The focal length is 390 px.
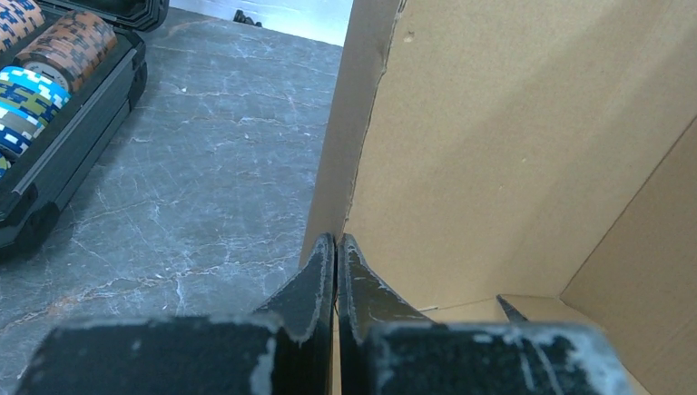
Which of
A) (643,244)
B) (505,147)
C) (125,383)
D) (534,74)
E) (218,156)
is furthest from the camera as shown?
(218,156)

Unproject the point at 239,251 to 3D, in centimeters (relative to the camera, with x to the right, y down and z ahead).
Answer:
(-7.8, 3.9, 27.8)

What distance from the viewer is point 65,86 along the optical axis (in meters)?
0.254

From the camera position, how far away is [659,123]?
24.9cm

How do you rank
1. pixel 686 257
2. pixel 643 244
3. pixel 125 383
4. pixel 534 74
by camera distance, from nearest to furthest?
pixel 125 383 < pixel 534 74 < pixel 686 257 < pixel 643 244

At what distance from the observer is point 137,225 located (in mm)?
266

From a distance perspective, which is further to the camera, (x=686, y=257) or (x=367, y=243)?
(x=686, y=257)

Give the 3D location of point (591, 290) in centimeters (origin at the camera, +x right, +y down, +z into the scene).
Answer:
(18.6, 7.1, 30.1)

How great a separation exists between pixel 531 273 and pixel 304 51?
35.5 centimetres

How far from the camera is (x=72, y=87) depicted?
0.840ft

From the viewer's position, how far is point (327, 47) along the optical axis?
503 millimetres

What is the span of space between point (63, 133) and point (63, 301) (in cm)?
9.9

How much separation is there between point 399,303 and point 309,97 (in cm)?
36.5

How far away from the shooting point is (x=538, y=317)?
0.298 m

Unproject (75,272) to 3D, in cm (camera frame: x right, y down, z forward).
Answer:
(-16.6, 4.6, 23.4)

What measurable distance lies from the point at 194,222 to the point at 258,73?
0.675ft

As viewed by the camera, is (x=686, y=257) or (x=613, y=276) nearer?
(x=686, y=257)

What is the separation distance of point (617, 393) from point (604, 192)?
0.290 m

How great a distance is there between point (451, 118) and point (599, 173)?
0.432ft

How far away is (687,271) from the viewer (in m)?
0.252

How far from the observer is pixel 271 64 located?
43.8cm

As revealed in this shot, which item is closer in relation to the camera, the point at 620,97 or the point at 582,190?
the point at 620,97

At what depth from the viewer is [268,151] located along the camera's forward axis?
0.351 m
